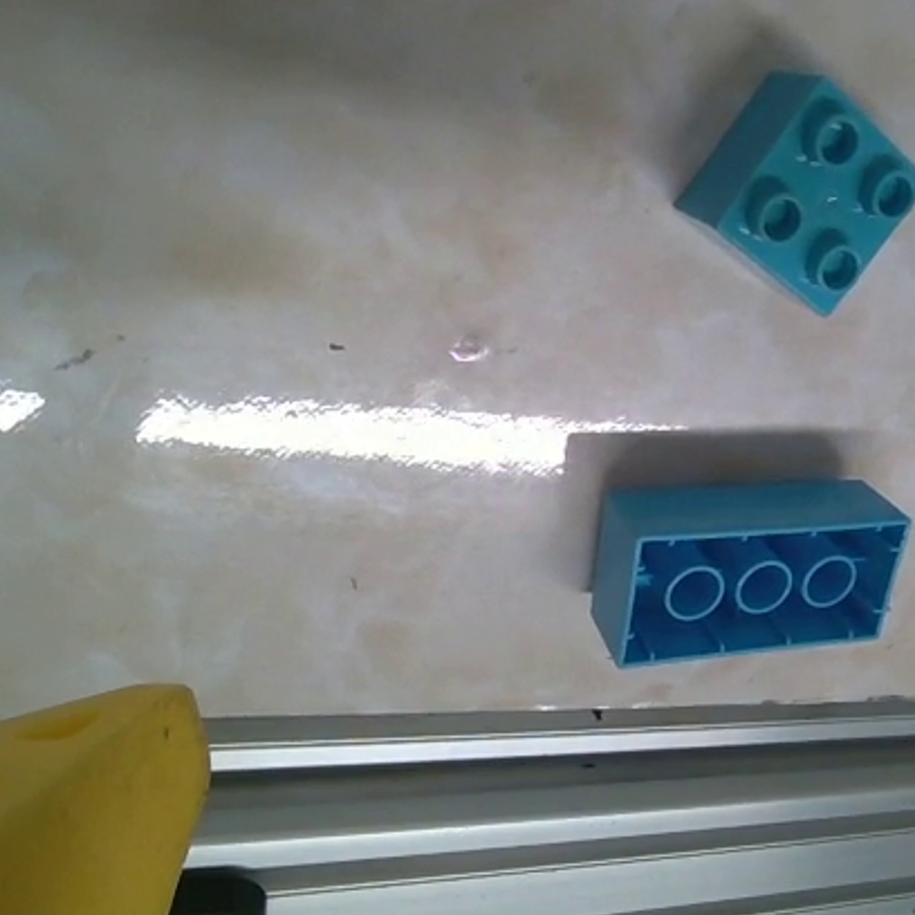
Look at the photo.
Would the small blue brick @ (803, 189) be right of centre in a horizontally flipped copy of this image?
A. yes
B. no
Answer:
B. no
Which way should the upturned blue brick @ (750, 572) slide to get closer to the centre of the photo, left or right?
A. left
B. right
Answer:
A. left
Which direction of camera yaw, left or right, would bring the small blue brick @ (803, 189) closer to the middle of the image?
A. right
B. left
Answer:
A. right
